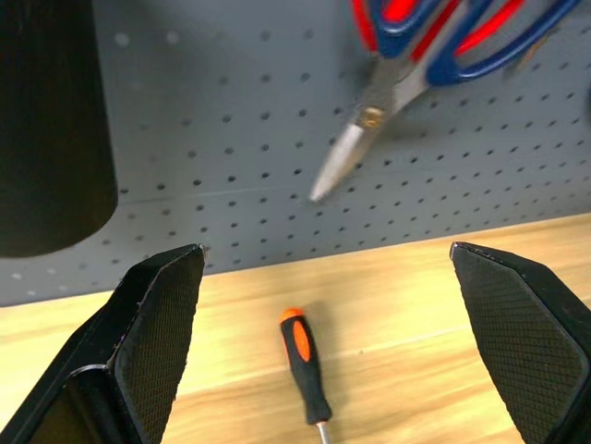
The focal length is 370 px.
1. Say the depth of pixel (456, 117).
270 millimetres
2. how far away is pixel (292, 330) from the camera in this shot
282 millimetres
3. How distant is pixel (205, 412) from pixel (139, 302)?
227 millimetres
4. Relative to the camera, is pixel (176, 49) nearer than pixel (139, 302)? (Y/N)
N
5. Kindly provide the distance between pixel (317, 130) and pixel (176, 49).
103 millimetres
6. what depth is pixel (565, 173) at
352 millimetres
